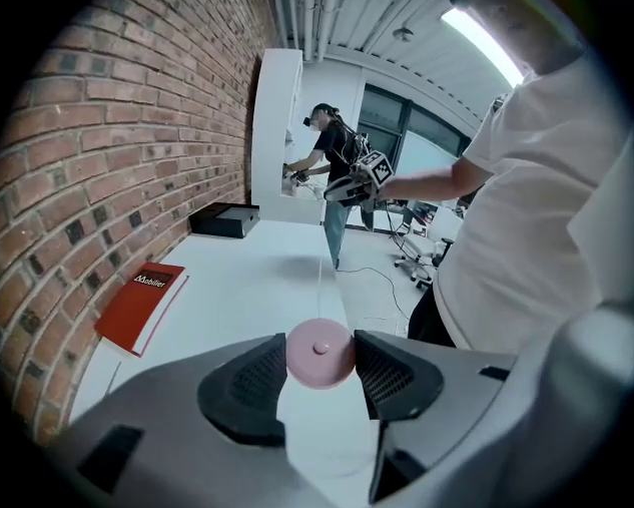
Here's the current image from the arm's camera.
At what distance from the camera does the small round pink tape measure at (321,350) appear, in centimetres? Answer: That's 8.5 centimetres.
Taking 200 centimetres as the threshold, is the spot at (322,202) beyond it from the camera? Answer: no
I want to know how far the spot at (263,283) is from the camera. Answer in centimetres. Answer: It's roughly 40.3 centimetres from the lens.
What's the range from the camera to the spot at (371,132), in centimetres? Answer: 209.8 centimetres or so.
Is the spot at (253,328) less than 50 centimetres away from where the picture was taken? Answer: yes
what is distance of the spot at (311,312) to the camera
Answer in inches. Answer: It's about 13.8 inches away.
